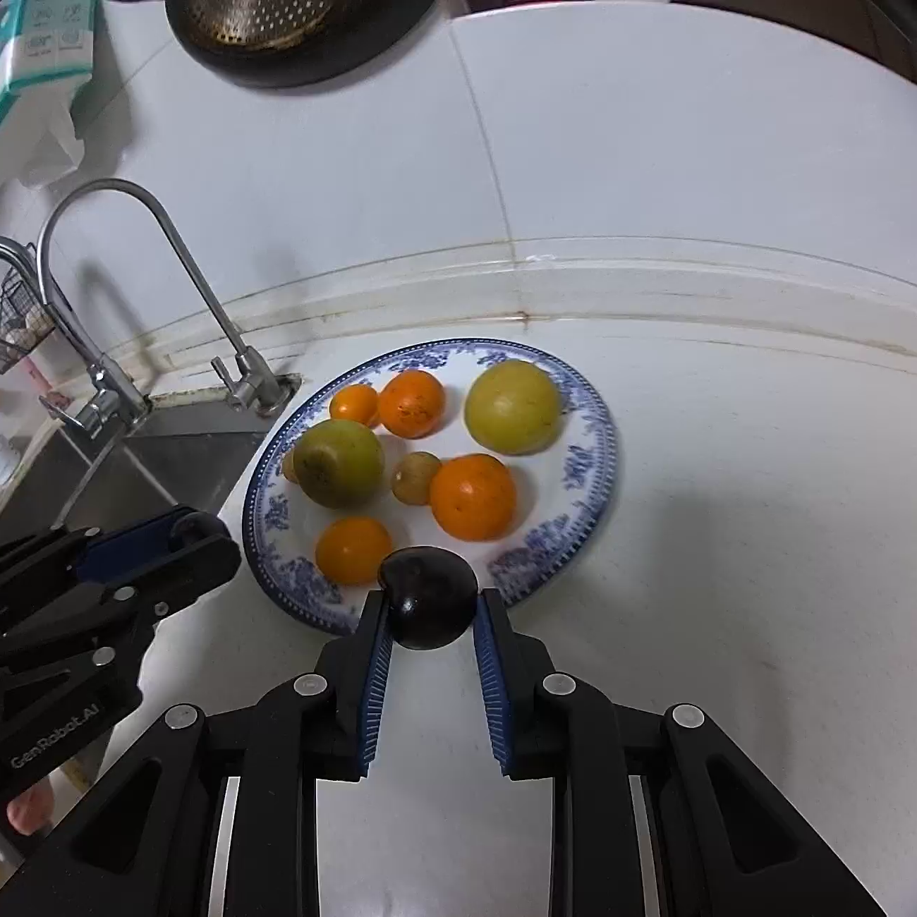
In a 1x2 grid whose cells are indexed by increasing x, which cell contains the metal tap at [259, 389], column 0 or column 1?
column 0

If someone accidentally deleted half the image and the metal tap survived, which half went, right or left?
right

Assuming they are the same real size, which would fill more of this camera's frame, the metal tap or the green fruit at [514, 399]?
the green fruit

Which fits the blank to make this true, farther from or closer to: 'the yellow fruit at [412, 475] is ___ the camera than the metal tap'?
closer to

